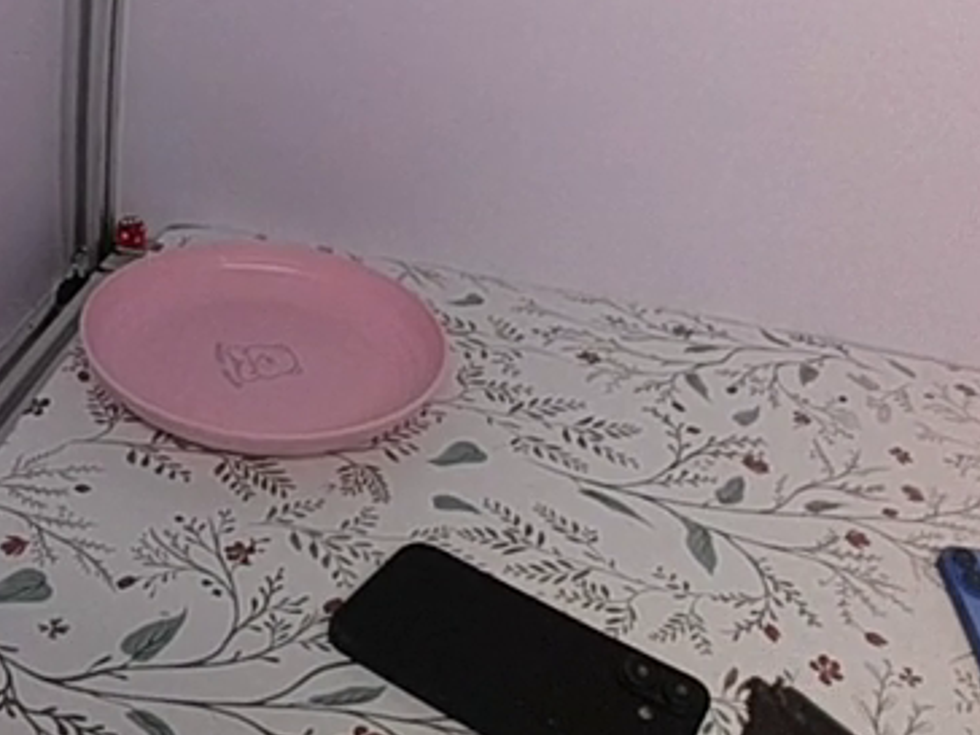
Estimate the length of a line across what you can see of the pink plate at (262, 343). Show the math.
Physical size ≈ 19.6 cm
Opposite edges: (84, 348), (448, 348)
Size in the image = 448 - 84 = 364 px
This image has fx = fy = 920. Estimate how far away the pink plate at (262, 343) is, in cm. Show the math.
Depth = focal length * physical size / size in the image = 920 * 19.6 / 364 = 49.5 cm
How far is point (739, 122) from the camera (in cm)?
56.6
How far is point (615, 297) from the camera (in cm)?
63.5
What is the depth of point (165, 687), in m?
0.310
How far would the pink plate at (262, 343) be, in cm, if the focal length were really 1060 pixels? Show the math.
Depth = focal length * physical size / size in the image = 1060 * 19.6 / 364 = 57.1 cm
